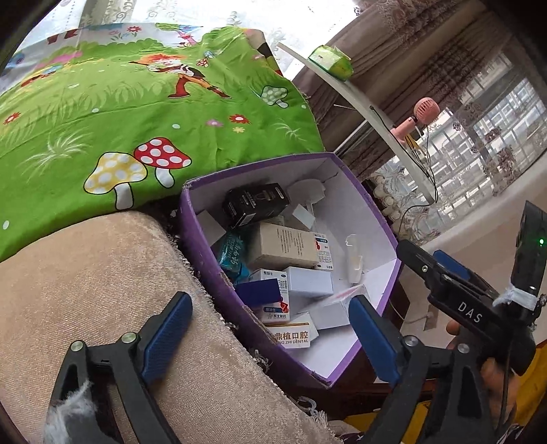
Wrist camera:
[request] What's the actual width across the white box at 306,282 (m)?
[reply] 0.042m
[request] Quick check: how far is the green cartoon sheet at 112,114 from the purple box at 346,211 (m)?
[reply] 0.427m
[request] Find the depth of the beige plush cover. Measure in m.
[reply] 0.080m
